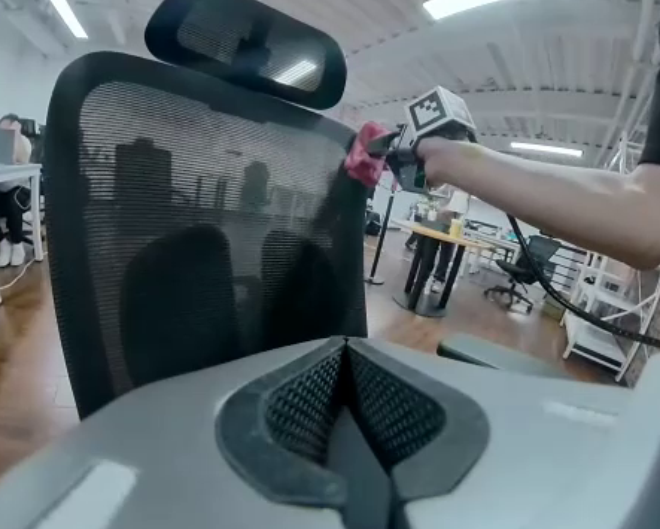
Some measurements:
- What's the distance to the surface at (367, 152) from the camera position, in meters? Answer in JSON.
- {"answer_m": 0.39}
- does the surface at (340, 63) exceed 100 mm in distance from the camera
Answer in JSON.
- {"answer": true}
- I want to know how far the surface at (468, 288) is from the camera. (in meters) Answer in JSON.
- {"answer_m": 2.81}
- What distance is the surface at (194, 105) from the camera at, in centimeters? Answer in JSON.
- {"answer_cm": 23}
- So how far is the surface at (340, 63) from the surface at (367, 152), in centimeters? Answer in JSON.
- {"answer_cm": 18}
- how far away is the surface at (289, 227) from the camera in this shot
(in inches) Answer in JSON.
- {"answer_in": 12}
